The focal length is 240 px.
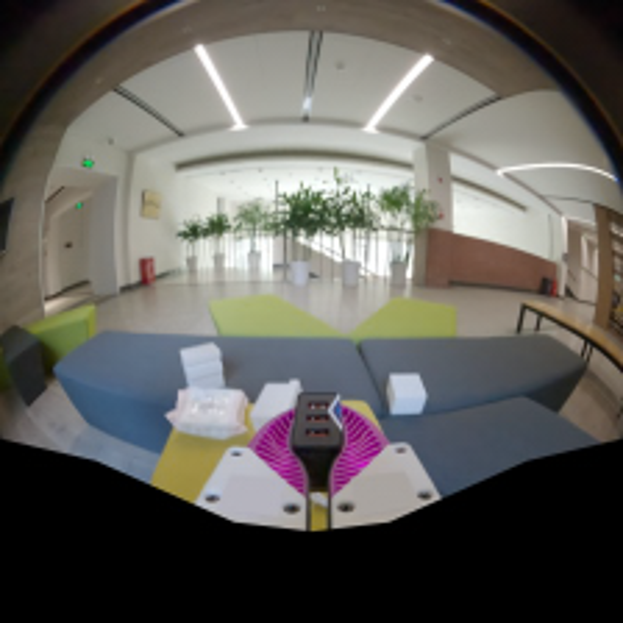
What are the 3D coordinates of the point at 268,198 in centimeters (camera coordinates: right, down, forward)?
(-145.4, -374.3, 744.4)

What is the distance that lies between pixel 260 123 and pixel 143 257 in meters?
3.705

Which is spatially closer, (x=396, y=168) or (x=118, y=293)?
(x=118, y=293)

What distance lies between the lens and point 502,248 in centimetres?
425.6

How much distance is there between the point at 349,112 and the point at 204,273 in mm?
4712

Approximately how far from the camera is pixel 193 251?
225.29 inches

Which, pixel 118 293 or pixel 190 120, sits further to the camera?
pixel 118 293

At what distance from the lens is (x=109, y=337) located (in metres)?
0.867

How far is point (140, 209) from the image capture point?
12.907 ft

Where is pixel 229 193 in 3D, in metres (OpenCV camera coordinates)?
(-2.840, -4.051, 7.344)

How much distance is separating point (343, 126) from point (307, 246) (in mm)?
2683

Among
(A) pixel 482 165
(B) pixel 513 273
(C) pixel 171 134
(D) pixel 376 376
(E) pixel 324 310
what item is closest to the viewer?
(D) pixel 376 376

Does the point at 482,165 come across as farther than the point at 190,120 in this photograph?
Yes

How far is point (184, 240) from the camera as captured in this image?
5904mm

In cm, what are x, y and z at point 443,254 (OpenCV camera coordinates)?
(261.9, -112.3, 424.6)

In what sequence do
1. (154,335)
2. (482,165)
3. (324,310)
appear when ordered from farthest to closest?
(482,165), (324,310), (154,335)

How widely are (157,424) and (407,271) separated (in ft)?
16.791

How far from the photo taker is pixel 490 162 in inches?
140.13

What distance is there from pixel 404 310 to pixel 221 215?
5.712 meters

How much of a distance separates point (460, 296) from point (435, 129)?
323.9 centimetres

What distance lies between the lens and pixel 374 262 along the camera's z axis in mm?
5174

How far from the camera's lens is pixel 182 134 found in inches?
135.35

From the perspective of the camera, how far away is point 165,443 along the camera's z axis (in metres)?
0.626
